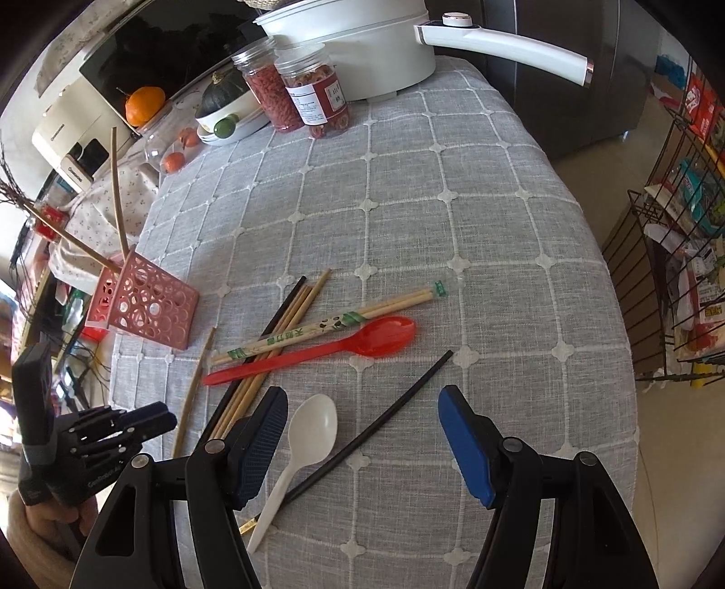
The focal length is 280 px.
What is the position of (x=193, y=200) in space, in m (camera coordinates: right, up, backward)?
(-0.248, 0.170, -0.323)

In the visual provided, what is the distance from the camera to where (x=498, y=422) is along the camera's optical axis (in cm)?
15.5

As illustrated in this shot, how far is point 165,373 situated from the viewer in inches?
9.53

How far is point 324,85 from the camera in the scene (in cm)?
21.9

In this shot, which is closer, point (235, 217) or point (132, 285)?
point (132, 285)

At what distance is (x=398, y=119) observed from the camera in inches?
10.51

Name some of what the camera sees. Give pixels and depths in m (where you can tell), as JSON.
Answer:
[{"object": "red spoon", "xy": [345, 347], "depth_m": 0.194}, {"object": "wire rack", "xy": [680, 272]}, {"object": "black chopstick", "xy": [385, 417], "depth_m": 0.174}, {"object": "white pot", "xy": [358, 50]}, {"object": "white spoon", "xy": [304, 444], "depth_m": 0.176}]

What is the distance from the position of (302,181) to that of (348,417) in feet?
0.782

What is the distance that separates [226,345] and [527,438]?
249mm

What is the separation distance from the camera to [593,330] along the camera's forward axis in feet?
0.497

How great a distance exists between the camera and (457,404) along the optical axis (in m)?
0.097

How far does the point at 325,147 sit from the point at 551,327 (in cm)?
29.8

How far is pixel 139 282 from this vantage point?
0.605ft

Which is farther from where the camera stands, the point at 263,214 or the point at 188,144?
the point at 188,144

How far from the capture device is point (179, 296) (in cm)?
23.6

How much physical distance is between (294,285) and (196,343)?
120 mm

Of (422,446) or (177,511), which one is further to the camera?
(177,511)

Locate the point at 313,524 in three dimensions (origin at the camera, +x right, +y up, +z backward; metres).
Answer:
(-0.037, -0.149, -0.160)
